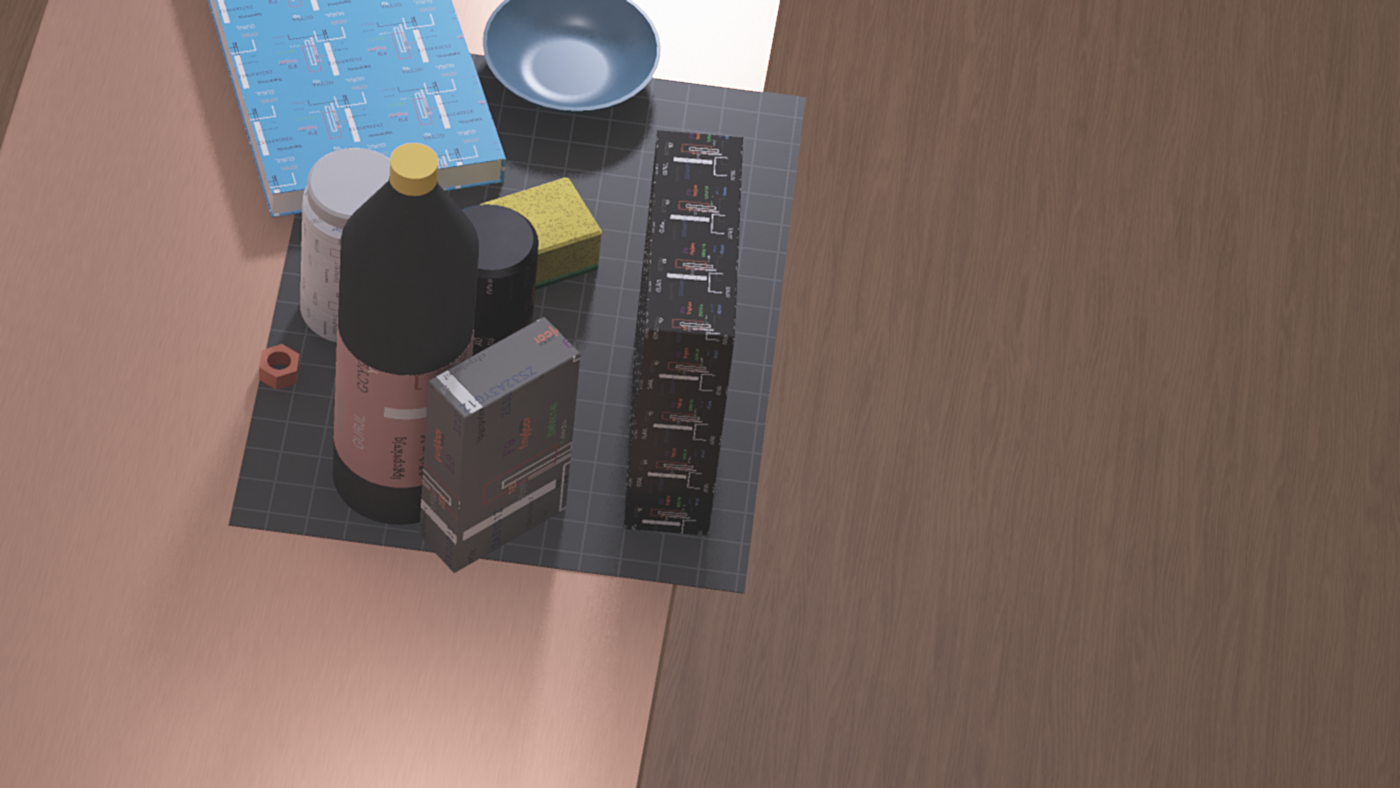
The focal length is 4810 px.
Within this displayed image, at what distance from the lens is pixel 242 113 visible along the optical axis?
11.227 feet

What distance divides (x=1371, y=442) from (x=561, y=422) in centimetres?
128.7

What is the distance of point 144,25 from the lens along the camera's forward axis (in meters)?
3.471

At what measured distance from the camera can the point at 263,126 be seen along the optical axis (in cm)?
338.3

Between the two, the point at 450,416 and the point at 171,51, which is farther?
the point at 171,51

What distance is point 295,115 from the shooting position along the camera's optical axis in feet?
11.130

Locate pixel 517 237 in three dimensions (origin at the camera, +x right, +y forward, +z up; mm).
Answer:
(-122, 3206, 104)

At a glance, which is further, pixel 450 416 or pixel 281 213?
pixel 281 213

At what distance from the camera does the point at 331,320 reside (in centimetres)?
327.1

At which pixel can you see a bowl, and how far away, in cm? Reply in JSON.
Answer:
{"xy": [572, 52], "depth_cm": 348.2}

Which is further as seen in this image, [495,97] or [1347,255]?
[1347,255]

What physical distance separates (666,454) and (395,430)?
0.178m

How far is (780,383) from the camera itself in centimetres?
421.7

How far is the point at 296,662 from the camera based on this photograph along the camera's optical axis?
312.1 cm

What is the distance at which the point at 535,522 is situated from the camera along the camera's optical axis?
3.202 m

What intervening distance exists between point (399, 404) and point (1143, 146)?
4.859 feet

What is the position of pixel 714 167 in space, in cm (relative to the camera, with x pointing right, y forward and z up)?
(0.9, 314.6, 14.8)

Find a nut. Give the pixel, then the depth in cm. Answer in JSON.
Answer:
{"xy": [282, 358], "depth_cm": 327.4}

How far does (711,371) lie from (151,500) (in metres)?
0.398
